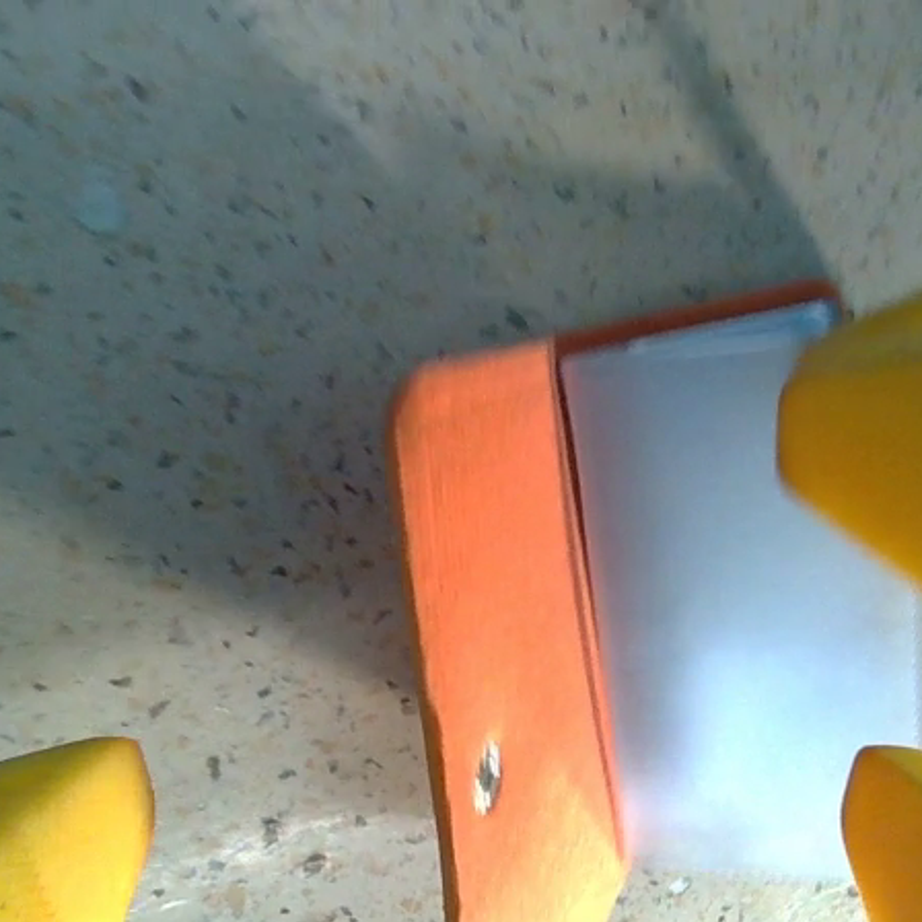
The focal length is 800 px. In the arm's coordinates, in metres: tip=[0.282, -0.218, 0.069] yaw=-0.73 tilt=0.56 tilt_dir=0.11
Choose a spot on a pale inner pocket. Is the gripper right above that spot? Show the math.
Pale inner pocket: pixel (731, 618)
Spot straight below the gripper: (373, 661)
Gap right in the image ≈ 0.071 m
Gap up in the image ≈ 0.005 m
Image right, in the arm's axes = (cos(yaw), sin(yaw)) = (cos(-0.73), sin(-0.73)) = (0.745, -0.667)
Image up, in the arm's axes = (-sin(yaw), cos(yaw)) = (0.667, 0.745)
Move = gap right * image right + gap up * image up = 0.071 * (0.745, -0.667) + 0.005 * (0.667, 0.745) = (0.056, -0.044) m
Target = tip + move = (0.282, -0.218) + (0.056, -0.044) = (0.338, -0.262) m
Distance to move = sqrt(0.056^2 + (-0.044)^2) = 0.071 m
Lined up (within 0.02 m)? 0.071 >= 0.02, so no
